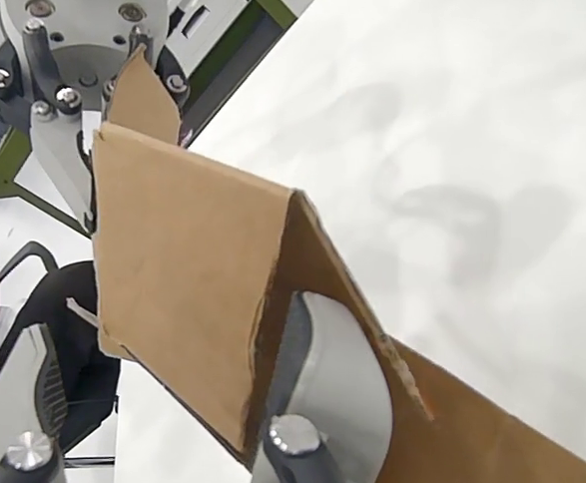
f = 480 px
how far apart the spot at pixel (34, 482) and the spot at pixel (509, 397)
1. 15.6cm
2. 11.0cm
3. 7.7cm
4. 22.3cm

4.

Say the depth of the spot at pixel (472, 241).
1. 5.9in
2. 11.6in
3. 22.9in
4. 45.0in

2.

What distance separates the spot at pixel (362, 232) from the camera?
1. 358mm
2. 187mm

1.

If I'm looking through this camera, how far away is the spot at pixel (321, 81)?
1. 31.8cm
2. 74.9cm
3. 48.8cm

3.

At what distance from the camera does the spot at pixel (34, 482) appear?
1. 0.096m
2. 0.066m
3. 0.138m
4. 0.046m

2.

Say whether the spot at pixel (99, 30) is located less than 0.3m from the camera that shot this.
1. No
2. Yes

2.

